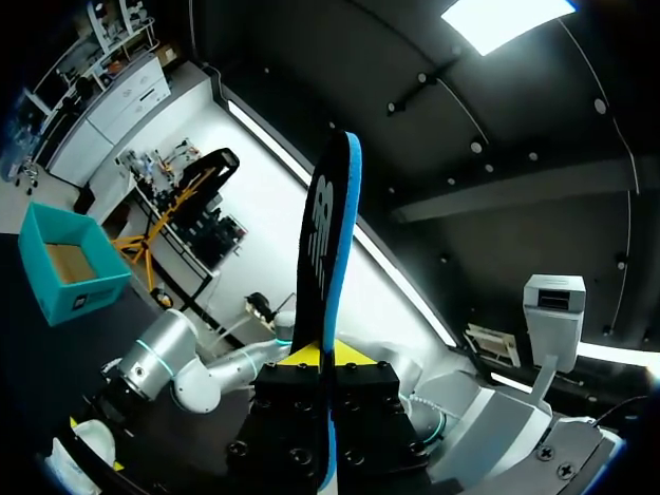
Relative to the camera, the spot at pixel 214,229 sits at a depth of 2.47 m.
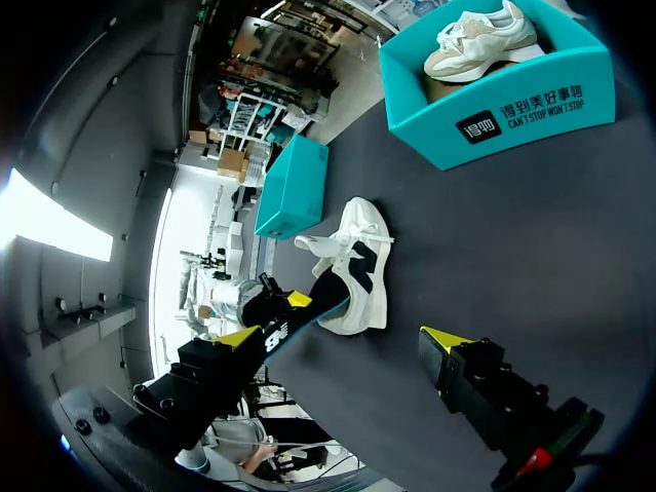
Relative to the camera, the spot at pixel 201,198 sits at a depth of 4.26 m.
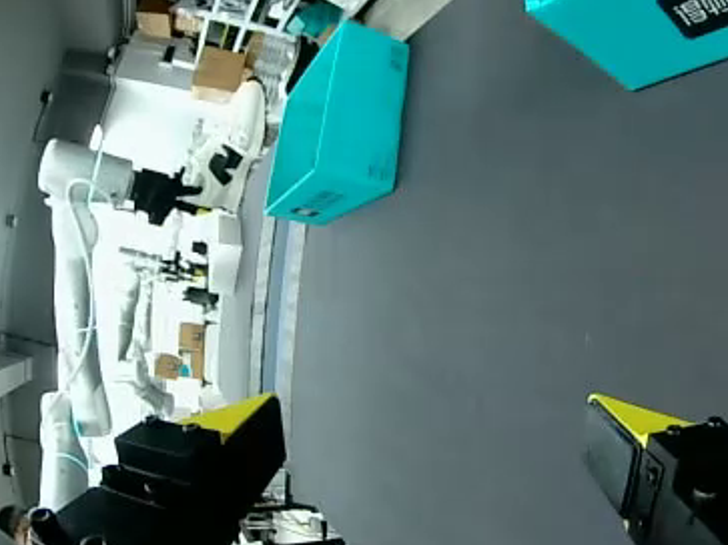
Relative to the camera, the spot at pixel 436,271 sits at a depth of 0.54 m.
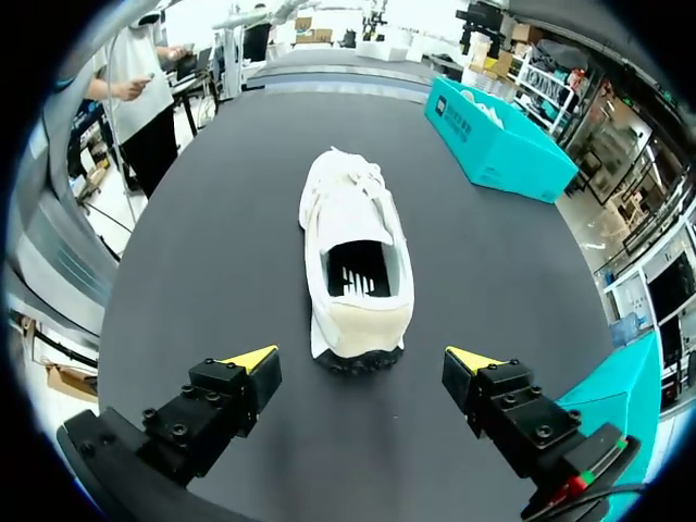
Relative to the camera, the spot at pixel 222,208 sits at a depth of 0.30 m.
